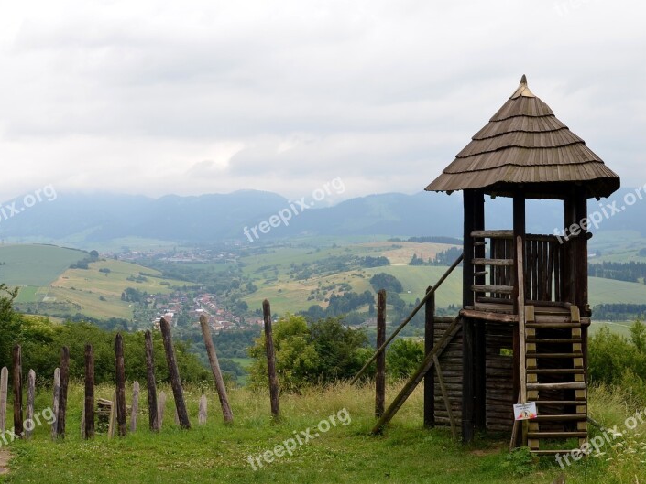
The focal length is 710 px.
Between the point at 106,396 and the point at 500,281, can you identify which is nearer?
the point at 500,281

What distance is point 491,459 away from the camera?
13315 mm

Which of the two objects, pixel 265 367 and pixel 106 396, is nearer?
pixel 106 396

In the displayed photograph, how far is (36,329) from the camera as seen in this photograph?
109 ft

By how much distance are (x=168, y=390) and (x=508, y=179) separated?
16.3 m

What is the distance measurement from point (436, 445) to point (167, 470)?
5637 millimetres

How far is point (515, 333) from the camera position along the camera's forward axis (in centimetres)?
1377

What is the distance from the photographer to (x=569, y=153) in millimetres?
14052

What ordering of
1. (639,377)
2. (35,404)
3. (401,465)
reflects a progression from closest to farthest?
(401,465) < (35,404) < (639,377)

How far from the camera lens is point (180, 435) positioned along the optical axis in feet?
52.4

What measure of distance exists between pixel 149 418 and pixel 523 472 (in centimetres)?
910

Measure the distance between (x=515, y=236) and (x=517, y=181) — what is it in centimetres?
127

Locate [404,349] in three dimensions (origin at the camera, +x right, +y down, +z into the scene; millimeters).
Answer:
(3594, 4727, 31177)

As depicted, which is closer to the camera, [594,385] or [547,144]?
[547,144]

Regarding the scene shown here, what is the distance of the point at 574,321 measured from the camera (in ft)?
45.4

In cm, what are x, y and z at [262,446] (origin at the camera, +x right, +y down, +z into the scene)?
(-130, 440, 1513)

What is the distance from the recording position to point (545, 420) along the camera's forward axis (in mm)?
13227

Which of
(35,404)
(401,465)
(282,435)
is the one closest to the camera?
(401,465)

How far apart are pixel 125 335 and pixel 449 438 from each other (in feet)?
76.9

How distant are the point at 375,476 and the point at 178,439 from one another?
16.4 feet

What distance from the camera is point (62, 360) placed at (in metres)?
15.9

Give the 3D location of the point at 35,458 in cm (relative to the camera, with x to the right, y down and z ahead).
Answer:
(-560, 422, 1372)

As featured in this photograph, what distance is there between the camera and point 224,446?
49.6 feet
